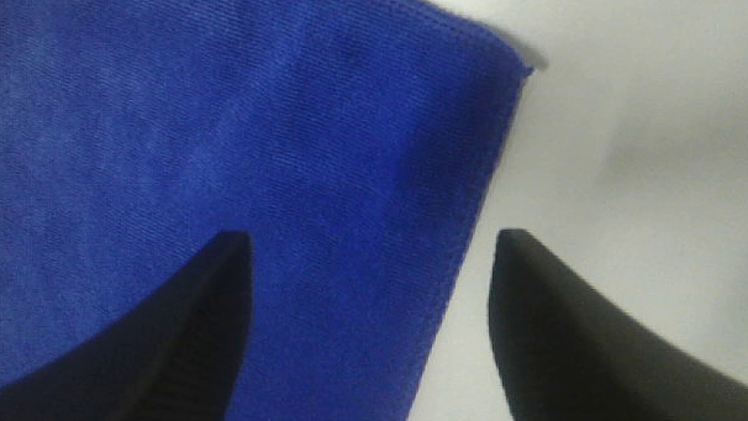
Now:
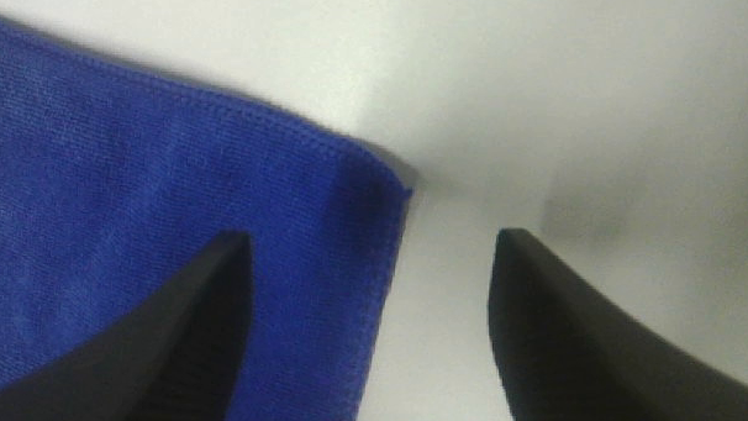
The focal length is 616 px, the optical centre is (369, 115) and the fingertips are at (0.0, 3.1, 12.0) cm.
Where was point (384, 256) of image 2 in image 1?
[497, 132]
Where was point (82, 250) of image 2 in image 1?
[208, 118]
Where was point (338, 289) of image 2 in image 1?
[450, 161]
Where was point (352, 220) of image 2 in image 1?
[469, 97]
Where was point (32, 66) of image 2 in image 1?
out of view
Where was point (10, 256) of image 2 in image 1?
[139, 122]
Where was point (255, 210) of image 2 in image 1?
[373, 86]
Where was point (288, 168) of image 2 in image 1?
[408, 48]
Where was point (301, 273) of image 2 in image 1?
[415, 144]
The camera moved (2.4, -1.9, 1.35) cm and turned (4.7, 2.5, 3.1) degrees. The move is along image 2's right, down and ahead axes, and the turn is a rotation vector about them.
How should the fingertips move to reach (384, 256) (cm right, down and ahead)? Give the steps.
Match in image 1: (497, 132)
Lens distortion: small
With the camera's turn undone = (497, 132) rotated by (-4.7, -2.5, -3.1) degrees = (472, 176)
Parallax in x = 472 - 384 = 88 px
Pixels from centre = 472 - 369 = 103 px
Depth = (focal length · move right - pixels from centre · move ahead) / parallax = (616 · 2.4 - 103 · 1.35) / 88 = (1478.4 - 139.05) / 88 = 1339.35 / 88 = 15.2 cm
Right of the camera = (x - centre x) · depth / focal length = (384 - 369) · 15.2 / 616 = 0.4 cm
Down from the camera = (y - centre y) · depth / focal length = (256 - 115) · 15.2 / 616 = 3.5 cm
From the fingertips = (right, down, depth) - fingertips = (0.4, 3.5, 15.2) - (0.0, 3.1, 12.0) = (0.4, 0.4, 3.2) cm
If I closed now, would that point be between the fingertips? no
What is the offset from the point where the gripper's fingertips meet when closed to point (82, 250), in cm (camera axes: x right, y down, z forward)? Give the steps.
Match in image 1: (208, 118)
Lens distortion: small
With the camera's turn undone = (208, 118) rotated by (-4.7, -2.5, -3.1) degrees = (180, 179)
Parallax in x = 180 - 82 = 98 px
Pixels from centre = 180 - 369 = -189 px
Depth = (focal length · move right - pixels from centre · move ahead) / parallax = (616 · 2.4 - (-189) · 1.35) / 98 = (1478.4 - (-255.15)) / 98 = 1733.55 / 98 = 17.7 cm
Right of the camera = (x - centre x) · depth / focal length = (82 - 369) · 17.7 / 616 = -8.2 cm
Down from the camera = (y - centre y) · depth / focal length = (250 - 115) · 17.7 / 616 = 3.9 cm
From the fingertips = (right, down, depth) - fingertips = (-8.2, 3.9, 17.7) - (0.0, 3.1, 12.0) = (-8.2, 0.8, 5.7) cm
If I closed now, would that point be between the fingertips? no
